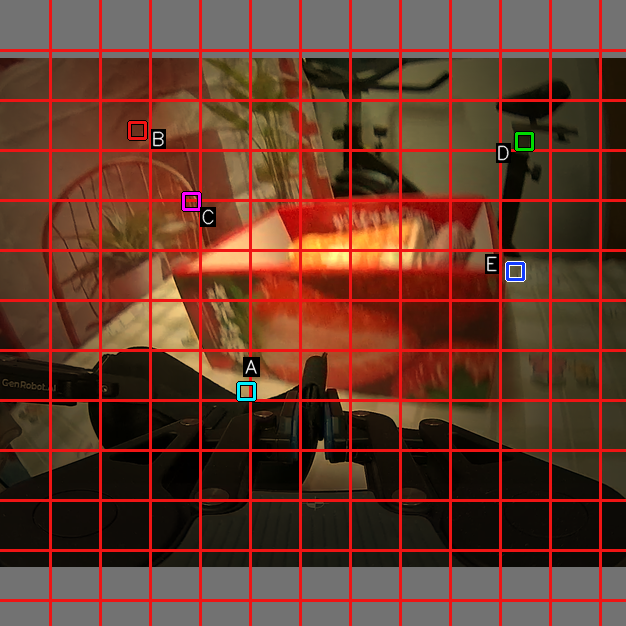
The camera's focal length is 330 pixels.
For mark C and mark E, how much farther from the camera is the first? Around 32.0 cm deeper.
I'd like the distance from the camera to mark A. 34.0 cm.
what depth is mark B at It's about 60.9 cm away.
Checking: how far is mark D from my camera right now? Close to 72.0 cm.
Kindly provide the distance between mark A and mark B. Estimated: 65.9 cm.
